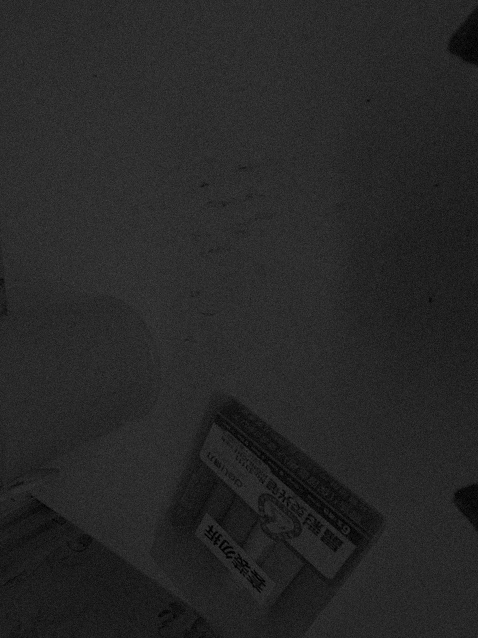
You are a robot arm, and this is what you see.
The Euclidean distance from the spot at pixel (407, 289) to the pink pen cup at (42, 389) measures 7.4 in.
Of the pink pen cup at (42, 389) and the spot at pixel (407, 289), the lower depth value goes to the spot at pixel (407, 289).
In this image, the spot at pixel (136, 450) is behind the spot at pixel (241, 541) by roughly 2.7 in.
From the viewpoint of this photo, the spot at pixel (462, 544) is 8.0 in away.
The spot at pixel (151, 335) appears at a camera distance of 11.5 in.
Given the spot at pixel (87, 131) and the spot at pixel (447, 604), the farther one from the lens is the spot at pixel (87, 131).
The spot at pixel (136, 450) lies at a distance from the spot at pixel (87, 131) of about 9.3 in.
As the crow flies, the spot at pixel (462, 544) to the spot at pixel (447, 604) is 1.4 in.
